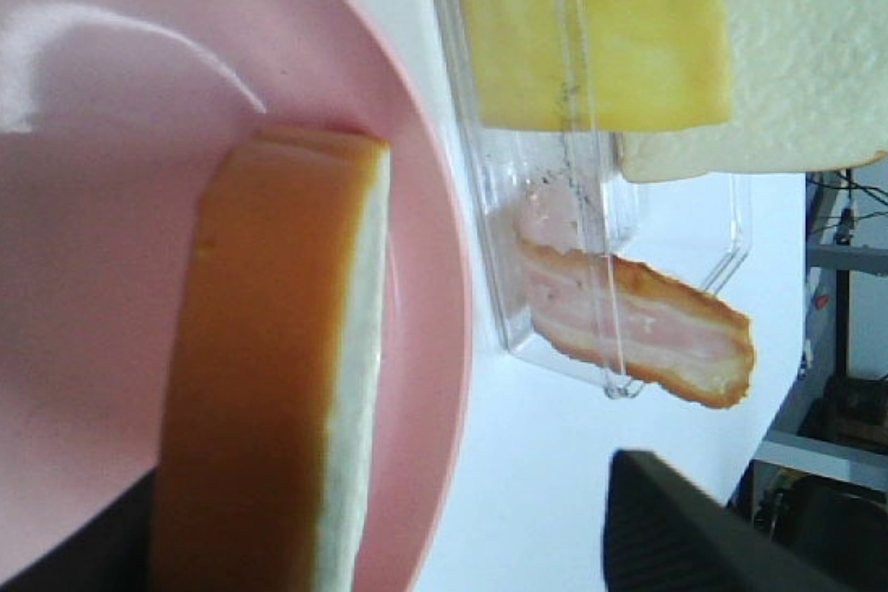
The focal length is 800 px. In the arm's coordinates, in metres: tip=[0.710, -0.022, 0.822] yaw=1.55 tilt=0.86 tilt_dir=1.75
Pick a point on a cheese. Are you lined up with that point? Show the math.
Cheese: pixel (654, 68)
Spot straight below the gripper: (100, 383)
Offset right in the picture ~ 0.130 m
Offset up in the picture ~ 0.074 m
Picture right, in the arm's axes = (cos(yaw), sin(yaw)) = (cos(1.55), sin(1.55)) = (0.021, 1.000)
Picture up, in the arm's axes = (-sin(yaw), cos(yaw)) = (-1.000, 0.021)
Move = offset right * picture right + offset up * picture up = 0.130 * (0.021, 1.000) + 0.074 * (-1.000, 0.021) = (-0.071, 0.132) m
Target = tip + move = (0.710, -0.022) + (-0.071, 0.132) = (0.639, 0.110) m
Length of the move = sqrt((-0.071)**2 + 0.132**2) = 0.150 m
Lined up (within 0.02 m)? 0.150 >= 0.02, so no
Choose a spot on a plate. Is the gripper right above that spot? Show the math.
Plate: pixel (75, 88)
Spot straight below the gripper: (100, 383)
Offset right in the picture ~ -0.001 m
Offset up in the picture ~ 0.063 m
Picture right, in the arm's axes = (cos(yaw), sin(yaw)) = (cos(1.55), sin(1.55)) = (0.021, 1.000)
Picture up, in the arm's axes = (-sin(yaw), cos(yaw)) = (-1.000, 0.021)
Move = offset right * picture right + offset up * picture up = -0.001 * (0.021, 1.000) + 0.063 * (-1.000, 0.021) = (-0.063, 0.000) m
Target = tip + move = (0.710, -0.022) + (-0.063, 0.000) = (0.647, -0.022) m
Length of the move = sqrt((-0.063)**2 + 0.000**2) = 0.063 m
Lined up (within 0.02 m)? 0.063 >= 0.02, so no
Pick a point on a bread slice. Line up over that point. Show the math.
Bread slice: pixel (266, 448)
Spot straight below the gripper: (100, 383)
Offset right in the picture ~ -0.038 m (measured in the arm's xy plane; from this camera angle, the point appears right of the landing spot)
Offset up in the picture ~ 0.025 m (measured in the arm's xy plane; from this camera angle, the point appears below the landing spot)
Picture right, in the arm's axes = (cos(yaw), sin(yaw)) = (cos(1.55), sin(1.55)) = (0.021, 1.000)
Picture up, in the arm's axes = (-sin(yaw), cos(yaw)) = (-1.000, 0.021)
Move = offset right * picture right + offset up * picture up = -0.038 * (0.021, 1.000) + 0.025 * (-1.000, 0.021) = (-0.026, -0.037) m
Target = tip + move = (0.710, -0.022) + (-0.026, -0.037) = (0.684, -0.059) m
Length of the move = sqrt((-0.026)**2 + (-0.037)**2) = 0.045 m
Lined up before moving (within 0.02 m)? 0.045 >= 0.02, so no
